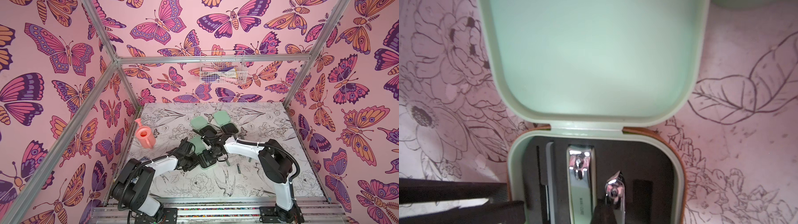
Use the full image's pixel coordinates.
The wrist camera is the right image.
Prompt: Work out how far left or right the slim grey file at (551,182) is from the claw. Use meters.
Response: left 0.035

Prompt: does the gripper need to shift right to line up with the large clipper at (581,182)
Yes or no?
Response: No.

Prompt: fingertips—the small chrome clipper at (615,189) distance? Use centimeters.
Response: 1.8

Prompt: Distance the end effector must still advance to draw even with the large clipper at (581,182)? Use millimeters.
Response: 6

